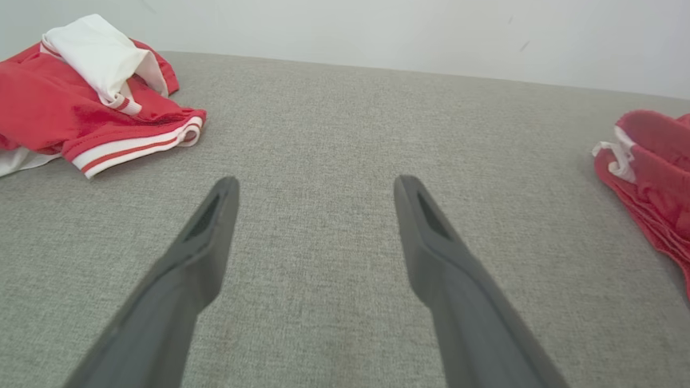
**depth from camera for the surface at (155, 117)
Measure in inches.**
Around 10.7 inches.

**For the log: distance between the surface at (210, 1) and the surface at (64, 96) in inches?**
Around 16.2 inches.

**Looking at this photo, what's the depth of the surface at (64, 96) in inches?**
Around 9.3 inches.

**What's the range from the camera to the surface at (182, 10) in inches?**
Around 22.9 inches.

